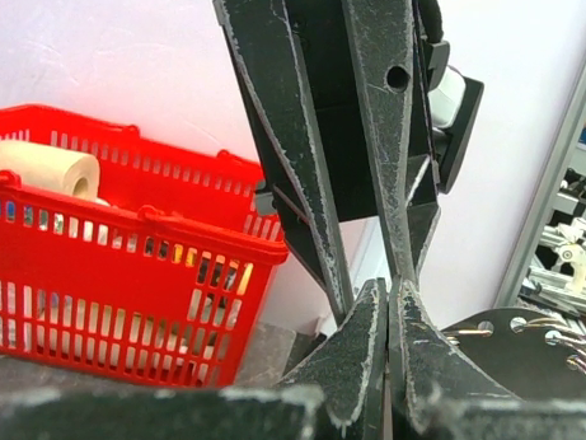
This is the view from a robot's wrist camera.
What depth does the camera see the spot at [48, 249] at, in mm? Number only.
652
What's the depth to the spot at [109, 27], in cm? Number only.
88.7
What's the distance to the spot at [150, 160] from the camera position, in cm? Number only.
91.1
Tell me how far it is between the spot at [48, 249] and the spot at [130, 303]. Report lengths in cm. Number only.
10.2
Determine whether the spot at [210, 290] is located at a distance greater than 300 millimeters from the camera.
yes
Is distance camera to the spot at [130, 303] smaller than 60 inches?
yes
